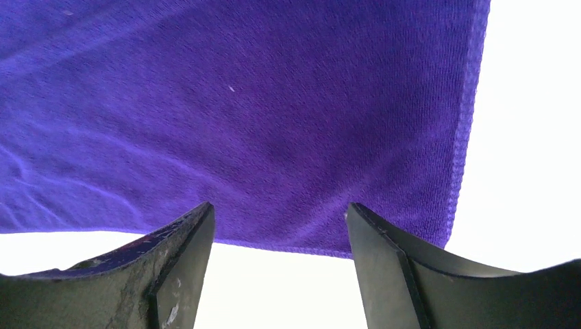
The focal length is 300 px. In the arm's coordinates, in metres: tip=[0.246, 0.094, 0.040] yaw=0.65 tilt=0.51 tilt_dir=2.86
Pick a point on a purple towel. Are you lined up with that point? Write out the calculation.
Purple towel: pixel (279, 109)
Where the gripper would land: (298, 182)
Gap right in the picture: about -0.011 m
Gap up in the picture: about 0.042 m
Picture right, in the arm's axes = (cos(yaw), sin(yaw)) = (cos(0.65), sin(0.65)) = (0.796, 0.605)
Picture up, in the arm's axes = (-sin(yaw), cos(yaw)) = (-0.605, 0.796)
Move = gap right * picture right + gap up * picture up = -0.011 * (0.796, 0.605) + 0.042 * (-0.605, 0.796) = (-0.034, 0.027) m
Goal = tip + move = (0.246, 0.094) + (-0.034, 0.027) = (0.212, 0.121) m
Distance to move = sqrt((-0.034)^2 + 0.027^2) = 0.043 m
Lined up (within 0.02 m)? 0.043 >= 0.02, so no
